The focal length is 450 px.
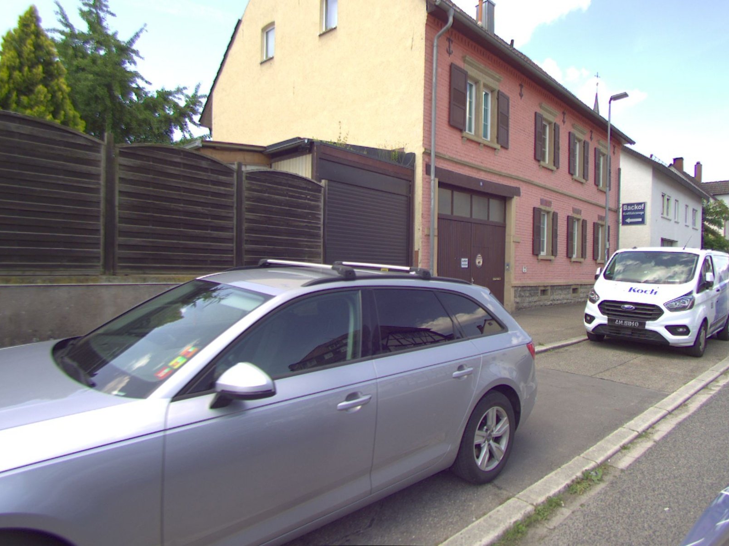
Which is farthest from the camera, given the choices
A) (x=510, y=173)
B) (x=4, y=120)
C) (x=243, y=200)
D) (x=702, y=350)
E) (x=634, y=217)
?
(x=634, y=217)

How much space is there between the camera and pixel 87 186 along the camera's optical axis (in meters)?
5.73

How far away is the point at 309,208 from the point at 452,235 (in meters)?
5.05

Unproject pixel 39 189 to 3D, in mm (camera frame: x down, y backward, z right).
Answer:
(-940, -5345, -3796)

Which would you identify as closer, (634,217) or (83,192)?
(83,192)

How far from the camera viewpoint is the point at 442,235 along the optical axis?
11.8m

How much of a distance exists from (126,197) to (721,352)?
10.3 meters

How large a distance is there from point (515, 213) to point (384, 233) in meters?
5.82

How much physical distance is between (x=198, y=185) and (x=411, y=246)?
5.47 metres

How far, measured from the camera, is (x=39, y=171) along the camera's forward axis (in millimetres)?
5360

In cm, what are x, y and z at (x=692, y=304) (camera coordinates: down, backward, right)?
(52, -778, 571)

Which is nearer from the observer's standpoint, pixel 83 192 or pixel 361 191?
pixel 83 192

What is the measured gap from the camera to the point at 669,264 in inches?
375

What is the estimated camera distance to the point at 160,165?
20.7 ft

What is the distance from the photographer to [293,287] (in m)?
2.43

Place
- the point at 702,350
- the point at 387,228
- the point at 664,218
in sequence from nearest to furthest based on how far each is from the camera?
1. the point at 702,350
2. the point at 387,228
3. the point at 664,218

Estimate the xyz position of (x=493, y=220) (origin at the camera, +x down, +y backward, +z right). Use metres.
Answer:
(-1.52, -13.48, 3.87)

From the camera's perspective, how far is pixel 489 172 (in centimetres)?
1291

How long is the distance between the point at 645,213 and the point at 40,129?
22.1 m

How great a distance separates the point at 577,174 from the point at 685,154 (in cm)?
3735

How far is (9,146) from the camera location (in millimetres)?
5139

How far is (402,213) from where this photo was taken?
10609mm

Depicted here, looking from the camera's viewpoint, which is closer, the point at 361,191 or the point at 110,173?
the point at 110,173
